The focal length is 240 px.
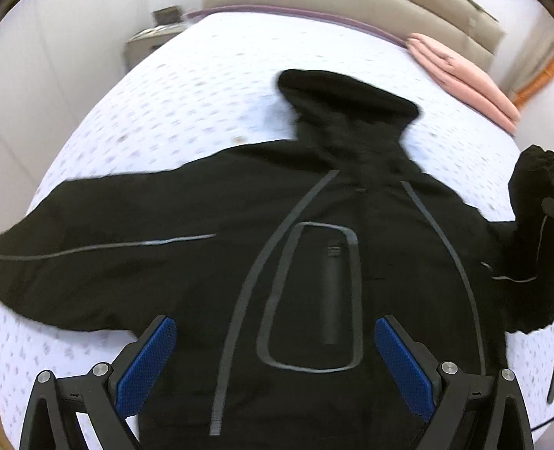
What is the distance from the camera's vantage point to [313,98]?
38.2 centimetres

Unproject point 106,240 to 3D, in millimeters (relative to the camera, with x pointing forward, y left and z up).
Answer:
(227, 198, -13)

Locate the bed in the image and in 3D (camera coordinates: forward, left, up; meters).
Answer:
(189, 98), at (0.427, 0.179, 0.266)

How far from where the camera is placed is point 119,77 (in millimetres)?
1091

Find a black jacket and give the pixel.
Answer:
[321,231]

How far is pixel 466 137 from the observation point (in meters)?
0.56

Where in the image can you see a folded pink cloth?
(464, 79)

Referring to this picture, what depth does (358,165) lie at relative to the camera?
0.33m

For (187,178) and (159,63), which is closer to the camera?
(187,178)

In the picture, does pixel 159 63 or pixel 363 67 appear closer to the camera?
pixel 159 63

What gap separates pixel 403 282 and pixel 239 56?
2.249ft

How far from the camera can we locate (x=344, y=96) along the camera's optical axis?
38.1 cm

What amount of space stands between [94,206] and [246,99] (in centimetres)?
34.5

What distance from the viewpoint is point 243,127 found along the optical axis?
0.39 metres

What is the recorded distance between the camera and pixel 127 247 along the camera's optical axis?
229 millimetres

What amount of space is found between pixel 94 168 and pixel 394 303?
0.50 metres

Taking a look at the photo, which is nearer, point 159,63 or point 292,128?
point 292,128

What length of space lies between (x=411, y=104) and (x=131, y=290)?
0.53 meters

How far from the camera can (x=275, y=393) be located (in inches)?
7.14

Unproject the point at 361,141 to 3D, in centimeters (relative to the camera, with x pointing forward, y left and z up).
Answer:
(36.1, -13.8, 13.9)
